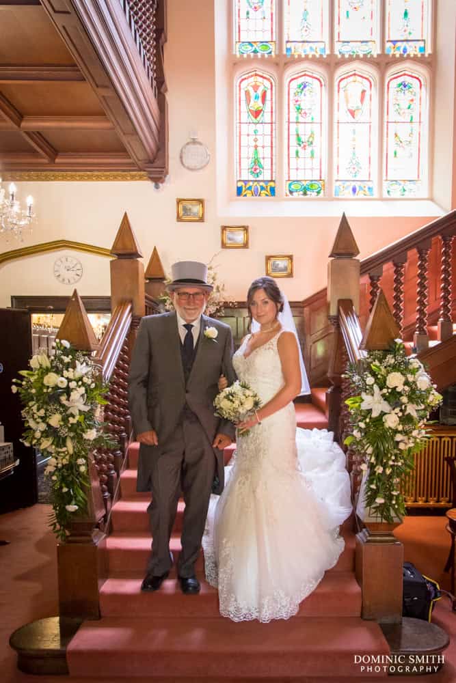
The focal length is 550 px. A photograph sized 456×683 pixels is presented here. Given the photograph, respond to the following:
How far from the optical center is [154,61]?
22.5 ft

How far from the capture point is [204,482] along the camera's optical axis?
320cm

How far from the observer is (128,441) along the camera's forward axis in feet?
14.0

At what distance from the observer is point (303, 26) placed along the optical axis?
789 cm

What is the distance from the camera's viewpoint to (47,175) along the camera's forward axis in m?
7.44

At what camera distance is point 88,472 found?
3221 millimetres

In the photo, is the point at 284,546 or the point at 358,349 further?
the point at 358,349

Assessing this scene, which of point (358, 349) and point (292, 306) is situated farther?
point (292, 306)

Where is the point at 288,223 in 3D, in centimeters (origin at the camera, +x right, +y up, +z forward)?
(84, 162, 752)

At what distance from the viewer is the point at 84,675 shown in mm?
2898

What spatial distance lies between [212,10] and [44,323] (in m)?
4.97

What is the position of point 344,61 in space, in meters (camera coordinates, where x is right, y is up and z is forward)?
(1.68, 4.01, 7.84)

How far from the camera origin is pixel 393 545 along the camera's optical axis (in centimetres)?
323

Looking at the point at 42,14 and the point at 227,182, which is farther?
the point at 227,182

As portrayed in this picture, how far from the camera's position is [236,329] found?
7332 mm

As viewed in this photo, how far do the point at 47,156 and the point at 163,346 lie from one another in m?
5.00

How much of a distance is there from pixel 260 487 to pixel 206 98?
596 cm

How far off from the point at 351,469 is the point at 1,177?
6259mm

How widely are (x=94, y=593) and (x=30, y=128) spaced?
5037 mm

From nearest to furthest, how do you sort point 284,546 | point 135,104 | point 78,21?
point 284,546 → point 78,21 → point 135,104

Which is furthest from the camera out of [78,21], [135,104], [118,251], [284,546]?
[135,104]

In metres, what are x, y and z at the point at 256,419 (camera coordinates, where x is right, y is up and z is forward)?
(0.16, -0.46, 3.21)

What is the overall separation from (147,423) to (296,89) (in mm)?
6512
